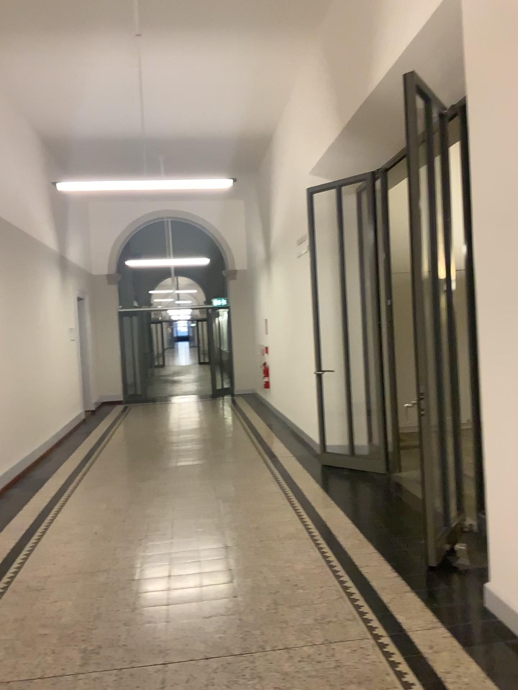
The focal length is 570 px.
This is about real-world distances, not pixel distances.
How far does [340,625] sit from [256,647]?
463mm

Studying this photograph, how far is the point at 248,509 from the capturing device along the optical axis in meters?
4.86

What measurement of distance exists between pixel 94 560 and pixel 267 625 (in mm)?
1543

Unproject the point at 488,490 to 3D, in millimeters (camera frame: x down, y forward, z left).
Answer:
(810, 3033, -1219)

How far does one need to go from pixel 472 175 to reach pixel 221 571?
9.13 feet

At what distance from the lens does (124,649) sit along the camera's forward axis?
2.83 meters

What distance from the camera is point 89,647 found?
2.88 m

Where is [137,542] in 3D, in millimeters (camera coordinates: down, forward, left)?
(1528, 4285, 898)

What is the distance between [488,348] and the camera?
297cm

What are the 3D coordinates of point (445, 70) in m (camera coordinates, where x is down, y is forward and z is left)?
(-1.80, 3.87, -1.26)

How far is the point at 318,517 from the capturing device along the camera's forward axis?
15.0 ft

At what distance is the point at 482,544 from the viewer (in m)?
3.14

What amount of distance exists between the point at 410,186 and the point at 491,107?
2.64ft

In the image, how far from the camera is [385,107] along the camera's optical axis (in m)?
4.62

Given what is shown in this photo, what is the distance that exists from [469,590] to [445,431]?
41.5 inches

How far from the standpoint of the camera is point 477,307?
3.01m

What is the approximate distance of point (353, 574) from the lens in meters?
3.54
